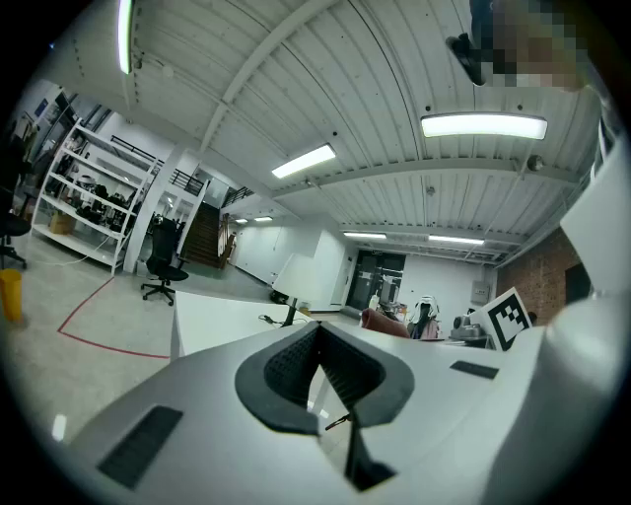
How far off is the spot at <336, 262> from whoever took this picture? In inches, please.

182.2 in

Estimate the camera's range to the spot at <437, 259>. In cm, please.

389.6 cm

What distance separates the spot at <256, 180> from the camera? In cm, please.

333.5 cm

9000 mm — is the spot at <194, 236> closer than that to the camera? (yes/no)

yes

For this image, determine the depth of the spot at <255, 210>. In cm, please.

516.3 cm

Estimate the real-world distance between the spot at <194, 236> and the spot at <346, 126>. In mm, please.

5446 mm

